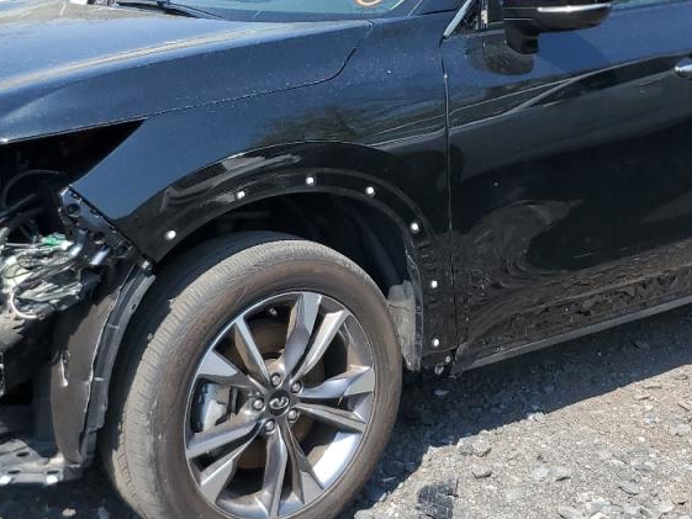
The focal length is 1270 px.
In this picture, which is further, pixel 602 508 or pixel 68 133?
pixel 602 508

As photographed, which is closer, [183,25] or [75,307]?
[75,307]

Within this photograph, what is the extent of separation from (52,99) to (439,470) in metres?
1.70

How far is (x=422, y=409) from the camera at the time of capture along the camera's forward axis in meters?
4.37

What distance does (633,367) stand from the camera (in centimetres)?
469

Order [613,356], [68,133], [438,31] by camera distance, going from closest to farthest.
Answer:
[68,133], [438,31], [613,356]

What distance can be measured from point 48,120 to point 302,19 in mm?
938

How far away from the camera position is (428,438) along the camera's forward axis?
13.7ft

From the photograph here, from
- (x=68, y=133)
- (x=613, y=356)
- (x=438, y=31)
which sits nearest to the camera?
(x=68, y=133)

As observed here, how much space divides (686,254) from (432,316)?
107cm

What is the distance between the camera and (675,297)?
4334 mm

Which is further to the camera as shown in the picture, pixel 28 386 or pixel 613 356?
pixel 613 356

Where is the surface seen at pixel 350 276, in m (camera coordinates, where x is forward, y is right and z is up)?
(3.43, 0.01, -0.05)

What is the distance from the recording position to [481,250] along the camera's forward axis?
3.68 metres

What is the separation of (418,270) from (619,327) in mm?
1756

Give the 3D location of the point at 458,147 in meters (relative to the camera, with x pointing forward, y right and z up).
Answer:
(3.55, 0.32, 0.32)

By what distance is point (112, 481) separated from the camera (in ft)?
11.2

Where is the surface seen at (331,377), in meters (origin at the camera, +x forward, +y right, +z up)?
(3.55, -0.04, -0.33)

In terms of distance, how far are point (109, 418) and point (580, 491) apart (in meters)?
1.45

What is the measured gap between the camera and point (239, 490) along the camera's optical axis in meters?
3.56

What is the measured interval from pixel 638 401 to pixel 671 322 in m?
0.84

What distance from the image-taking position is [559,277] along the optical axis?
3.90 m

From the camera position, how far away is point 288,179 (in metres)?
3.27
